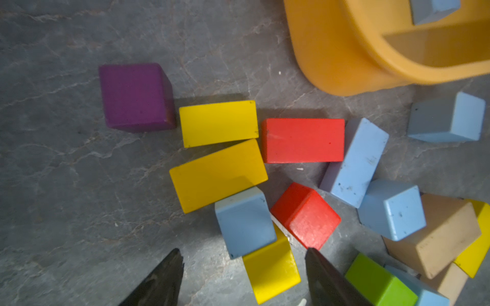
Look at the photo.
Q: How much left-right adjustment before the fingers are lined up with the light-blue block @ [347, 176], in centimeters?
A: right by 7.8 cm
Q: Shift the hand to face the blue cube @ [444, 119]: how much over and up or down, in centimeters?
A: right by 15.4 cm; up by 5.1 cm
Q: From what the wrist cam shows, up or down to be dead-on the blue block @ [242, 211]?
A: up
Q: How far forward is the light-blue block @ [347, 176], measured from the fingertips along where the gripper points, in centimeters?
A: 4.5 cm
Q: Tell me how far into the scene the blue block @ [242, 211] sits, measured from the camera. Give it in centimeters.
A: 9.9 cm
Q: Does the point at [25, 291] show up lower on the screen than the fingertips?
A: yes
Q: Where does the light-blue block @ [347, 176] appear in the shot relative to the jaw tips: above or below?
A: above
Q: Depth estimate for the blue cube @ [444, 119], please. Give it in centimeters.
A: 13.1 cm
